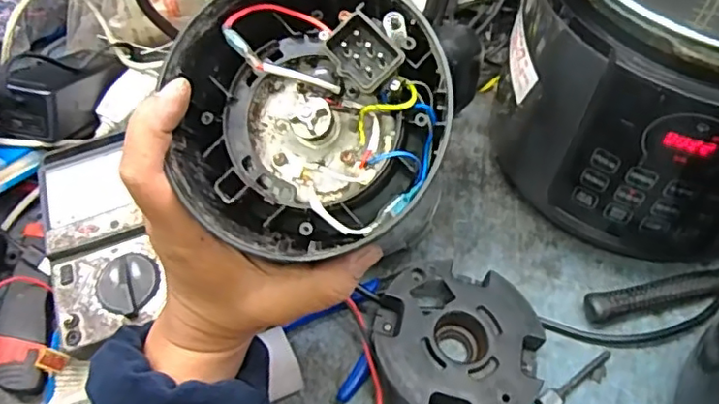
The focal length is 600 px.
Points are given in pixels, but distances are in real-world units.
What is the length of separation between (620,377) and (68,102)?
0.518 meters

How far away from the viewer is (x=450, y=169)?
59.9cm

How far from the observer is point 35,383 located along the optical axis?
0.458 meters

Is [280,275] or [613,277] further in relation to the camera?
[613,277]

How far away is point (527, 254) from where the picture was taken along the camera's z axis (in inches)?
21.37

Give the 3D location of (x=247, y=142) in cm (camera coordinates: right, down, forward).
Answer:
(-5.7, -3.1, 30.6)

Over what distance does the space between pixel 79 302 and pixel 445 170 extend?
0.344 m

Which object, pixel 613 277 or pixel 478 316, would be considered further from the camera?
pixel 613 277

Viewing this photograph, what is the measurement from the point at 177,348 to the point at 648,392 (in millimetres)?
356

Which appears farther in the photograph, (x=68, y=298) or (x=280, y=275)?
(x=68, y=298)

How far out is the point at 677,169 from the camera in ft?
1.334

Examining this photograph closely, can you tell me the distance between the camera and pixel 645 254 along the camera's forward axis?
1.695 ft

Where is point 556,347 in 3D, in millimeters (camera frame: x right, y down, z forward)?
(160, 117, 493)

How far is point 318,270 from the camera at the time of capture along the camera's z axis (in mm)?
297

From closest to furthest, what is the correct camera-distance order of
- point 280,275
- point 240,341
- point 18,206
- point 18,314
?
1. point 280,275
2. point 240,341
3. point 18,314
4. point 18,206

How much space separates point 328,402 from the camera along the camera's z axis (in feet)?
1.524

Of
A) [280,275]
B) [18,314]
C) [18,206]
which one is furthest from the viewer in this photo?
[18,206]

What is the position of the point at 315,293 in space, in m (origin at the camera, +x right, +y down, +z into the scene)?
(-0.022, 0.044, 0.299)

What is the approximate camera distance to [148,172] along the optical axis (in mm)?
266

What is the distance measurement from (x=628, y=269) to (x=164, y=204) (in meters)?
0.422

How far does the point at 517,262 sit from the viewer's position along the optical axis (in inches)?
21.19

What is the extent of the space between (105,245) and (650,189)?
0.417 metres

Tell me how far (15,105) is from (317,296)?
1.228 ft
